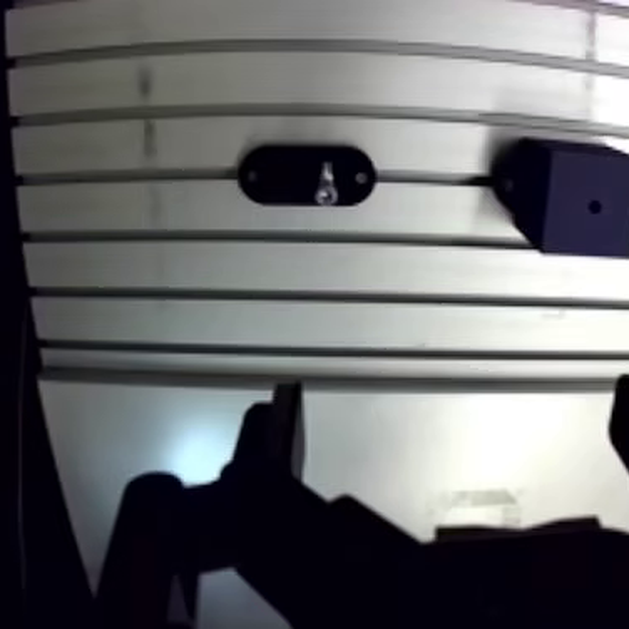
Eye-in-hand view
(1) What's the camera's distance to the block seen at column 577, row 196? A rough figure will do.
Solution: 43 centimetres
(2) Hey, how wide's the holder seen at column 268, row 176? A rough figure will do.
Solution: 5 centimetres
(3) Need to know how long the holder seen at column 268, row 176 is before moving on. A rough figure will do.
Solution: 11 centimetres
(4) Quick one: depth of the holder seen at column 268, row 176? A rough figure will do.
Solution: 47 centimetres
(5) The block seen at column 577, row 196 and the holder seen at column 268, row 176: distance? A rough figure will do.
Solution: 23 centimetres
